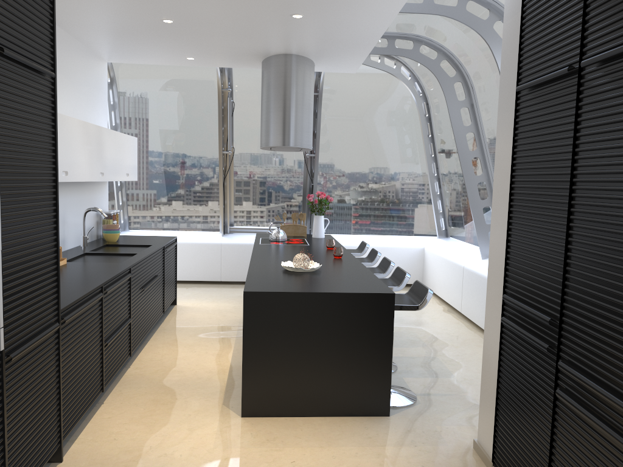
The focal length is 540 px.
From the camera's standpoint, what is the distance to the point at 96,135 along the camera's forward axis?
4927mm

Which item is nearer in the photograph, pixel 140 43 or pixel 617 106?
pixel 617 106

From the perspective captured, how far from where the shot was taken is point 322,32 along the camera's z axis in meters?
4.80

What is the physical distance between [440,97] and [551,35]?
498 centimetres

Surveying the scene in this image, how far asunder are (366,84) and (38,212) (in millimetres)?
5829

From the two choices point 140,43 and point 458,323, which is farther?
point 458,323

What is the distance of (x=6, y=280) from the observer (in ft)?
7.58

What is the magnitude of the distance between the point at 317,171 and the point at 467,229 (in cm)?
236

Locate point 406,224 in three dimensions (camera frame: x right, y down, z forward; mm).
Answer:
(1512, -141, 8625)

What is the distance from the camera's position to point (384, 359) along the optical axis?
364cm

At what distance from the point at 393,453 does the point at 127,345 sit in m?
2.35

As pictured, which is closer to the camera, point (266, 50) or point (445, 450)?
point (445, 450)

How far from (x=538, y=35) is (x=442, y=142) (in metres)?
5.25

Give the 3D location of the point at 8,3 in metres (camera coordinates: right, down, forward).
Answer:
(-1.28, -0.97, 2.28)

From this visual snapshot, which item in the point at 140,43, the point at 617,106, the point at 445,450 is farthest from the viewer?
the point at 140,43

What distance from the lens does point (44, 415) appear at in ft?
8.97

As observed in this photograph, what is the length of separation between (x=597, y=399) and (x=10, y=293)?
2.44 metres

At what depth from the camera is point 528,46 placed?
2.70m

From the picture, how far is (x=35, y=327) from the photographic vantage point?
2.62m

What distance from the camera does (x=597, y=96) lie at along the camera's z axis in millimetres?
2091

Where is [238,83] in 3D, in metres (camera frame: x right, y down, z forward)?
(-1.02, -2.12, 7.58)

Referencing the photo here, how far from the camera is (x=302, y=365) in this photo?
11.8ft

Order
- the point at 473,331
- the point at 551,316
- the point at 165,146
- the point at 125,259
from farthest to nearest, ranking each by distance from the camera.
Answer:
the point at 165,146 → the point at 473,331 → the point at 125,259 → the point at 551,316
